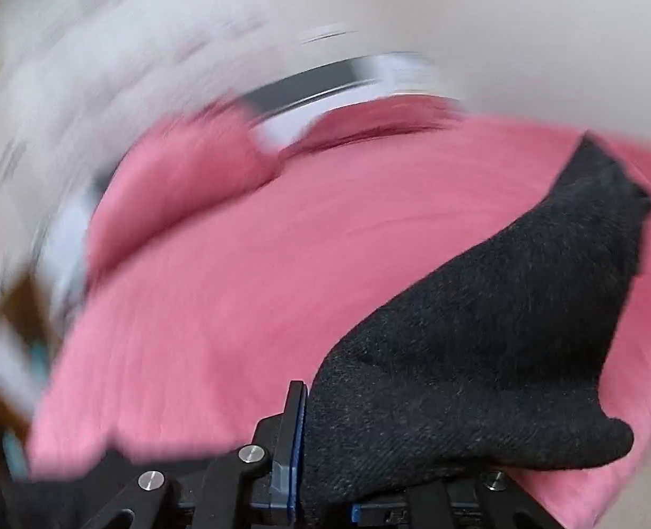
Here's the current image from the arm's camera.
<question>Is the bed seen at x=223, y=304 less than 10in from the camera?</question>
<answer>No</answer>
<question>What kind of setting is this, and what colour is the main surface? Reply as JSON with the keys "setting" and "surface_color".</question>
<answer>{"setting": "bedroom", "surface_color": "pink"}</answer>
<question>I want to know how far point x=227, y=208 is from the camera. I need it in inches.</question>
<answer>About 43.4in</answer>
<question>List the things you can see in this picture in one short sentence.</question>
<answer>A bed with pink bedding, a pink pillow, a dark grey cloth item and a black gripper are in view.</answer>
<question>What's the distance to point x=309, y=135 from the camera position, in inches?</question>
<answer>About 60.9in</answer>
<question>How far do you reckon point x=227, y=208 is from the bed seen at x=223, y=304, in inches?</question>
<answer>About 25.1in</answer>
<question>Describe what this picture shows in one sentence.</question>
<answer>A black gripper holds a dark grey piece of fabric in front of a bed with pink bedding, with the background blurred.</answer>
